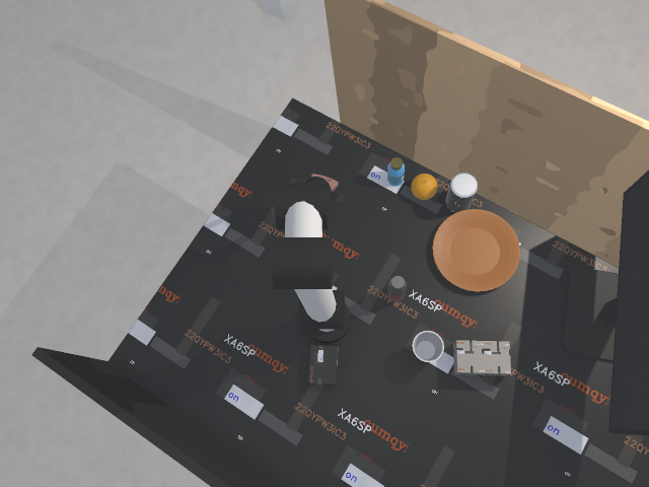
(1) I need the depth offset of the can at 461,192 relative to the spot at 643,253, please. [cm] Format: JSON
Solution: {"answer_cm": 20}
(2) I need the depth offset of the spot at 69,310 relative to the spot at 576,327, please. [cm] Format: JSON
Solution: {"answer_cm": 106}
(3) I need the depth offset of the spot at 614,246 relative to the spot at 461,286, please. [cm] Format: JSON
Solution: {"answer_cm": 39}
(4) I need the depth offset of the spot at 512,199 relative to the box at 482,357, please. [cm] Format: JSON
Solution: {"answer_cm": 60}
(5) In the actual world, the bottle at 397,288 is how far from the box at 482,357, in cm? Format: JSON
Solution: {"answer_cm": 26}
